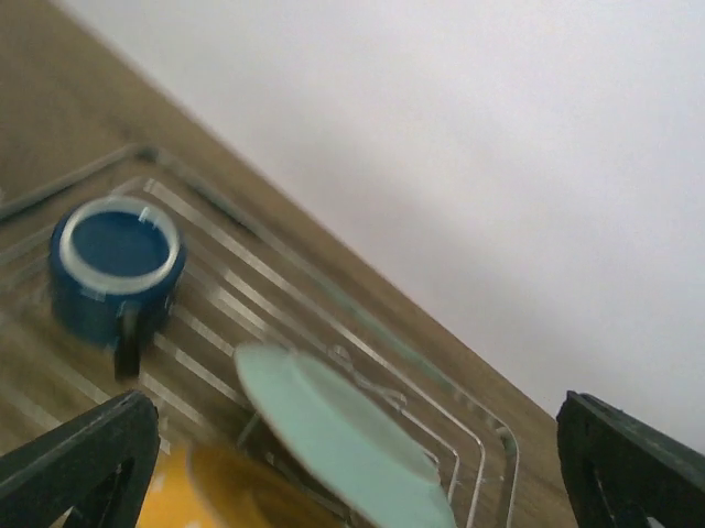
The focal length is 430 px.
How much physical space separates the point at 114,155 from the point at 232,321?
224mm

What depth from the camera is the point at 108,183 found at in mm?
434

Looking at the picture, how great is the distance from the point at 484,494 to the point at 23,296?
470mm

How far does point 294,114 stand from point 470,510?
458 millimetres

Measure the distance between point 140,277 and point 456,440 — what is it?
365mm

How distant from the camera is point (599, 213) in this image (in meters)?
0.391

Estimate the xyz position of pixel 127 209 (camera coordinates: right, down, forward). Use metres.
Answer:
(-0.157, -0.038, 0.301)

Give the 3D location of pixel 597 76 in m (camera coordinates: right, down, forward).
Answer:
(0.192, -0.146, 0.331)

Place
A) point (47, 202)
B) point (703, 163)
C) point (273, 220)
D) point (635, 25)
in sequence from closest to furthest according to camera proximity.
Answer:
point (635, 25) → point (703, 163) → point (47, 202) → point (273, 220)

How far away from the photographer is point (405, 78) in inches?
15.75

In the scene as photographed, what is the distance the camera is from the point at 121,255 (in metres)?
0.284

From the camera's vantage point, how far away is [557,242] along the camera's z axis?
1.396 feet

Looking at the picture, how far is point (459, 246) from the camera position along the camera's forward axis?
0.480 m

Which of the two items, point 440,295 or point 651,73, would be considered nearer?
point 651,73

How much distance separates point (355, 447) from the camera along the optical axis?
23.6 cm

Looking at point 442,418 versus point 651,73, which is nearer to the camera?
point 651,73

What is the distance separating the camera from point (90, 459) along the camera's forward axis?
72mm

